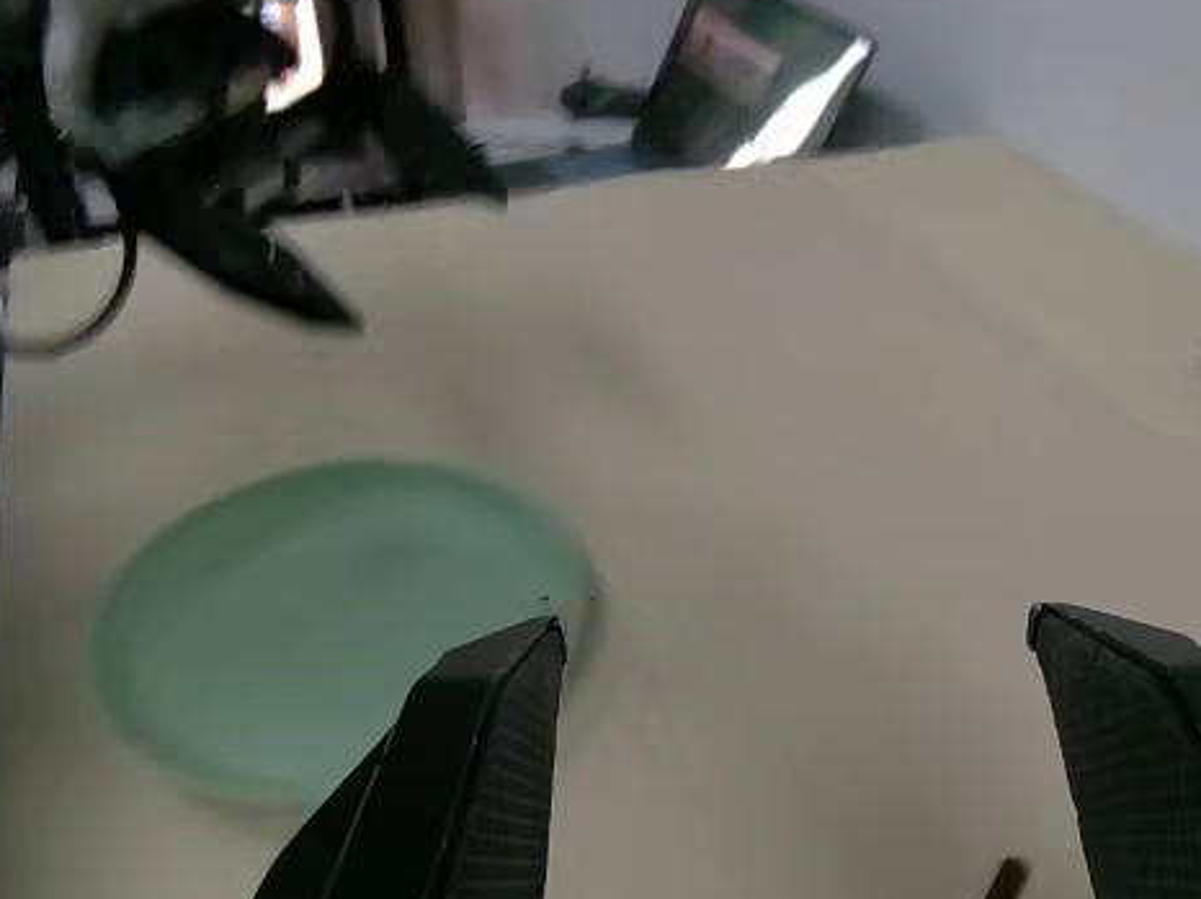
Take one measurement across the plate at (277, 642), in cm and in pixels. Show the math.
Physical size ≈ 17.6 cm
Edges: (131, 741), (506, 490)
Size in the image = √((506 − 131)² + (741 − 490)²) = 451 px
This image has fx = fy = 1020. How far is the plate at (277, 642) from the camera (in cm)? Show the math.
Depth = focal length × physical size / size in the image = 1020 × 17.6 / 451 = 39.8 cm
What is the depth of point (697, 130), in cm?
102.3
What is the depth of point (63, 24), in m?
0.296
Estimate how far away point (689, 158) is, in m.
1.031
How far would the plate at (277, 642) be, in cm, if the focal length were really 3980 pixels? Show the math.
Depth = focal length × physical size / size in the image = 3980 × 17.6 / 451 = 155.3 cm
